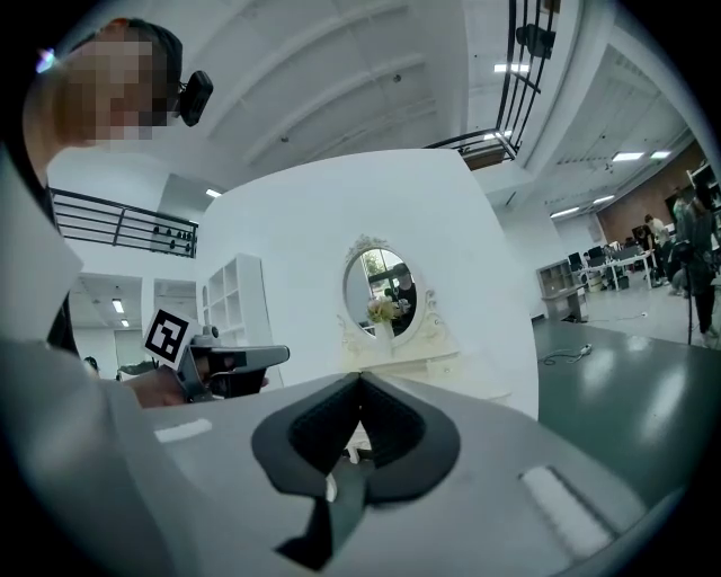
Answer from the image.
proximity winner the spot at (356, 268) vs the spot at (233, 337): The spot at (356, 268).
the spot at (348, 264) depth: 1.11 m.
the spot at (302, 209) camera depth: 1.36 m.
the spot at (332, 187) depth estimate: 1.25 m.
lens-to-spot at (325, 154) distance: 4.14 m.
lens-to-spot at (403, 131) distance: 3.65 m.
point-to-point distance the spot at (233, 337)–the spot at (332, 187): 1.65 m.
